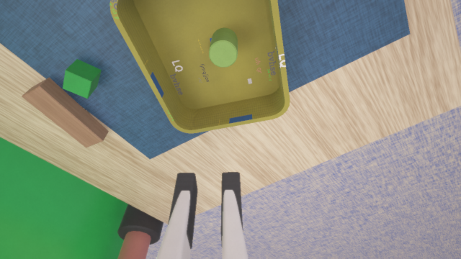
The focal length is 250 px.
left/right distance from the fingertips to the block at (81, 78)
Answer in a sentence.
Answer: The TCP must translate sideways to align with the block at (81, 78), by 5.7 in left.
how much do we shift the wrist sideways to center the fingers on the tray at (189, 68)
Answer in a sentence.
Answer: Relative to the jaws, the side-to-side position of the tray is 1.3 in left.
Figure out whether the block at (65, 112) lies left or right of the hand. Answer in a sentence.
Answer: To bring the tool in line with the block at (65, 112), nudge it left.
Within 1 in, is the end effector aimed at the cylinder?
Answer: Yes.
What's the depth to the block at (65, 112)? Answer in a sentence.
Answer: From where the picture was taken, the block at (65, 112) is about 12.0 in away.
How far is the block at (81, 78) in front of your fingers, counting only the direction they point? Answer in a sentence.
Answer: Looking down the gripper's axis, the fingertips are behind the block at (81, 78) by 6.3 in.
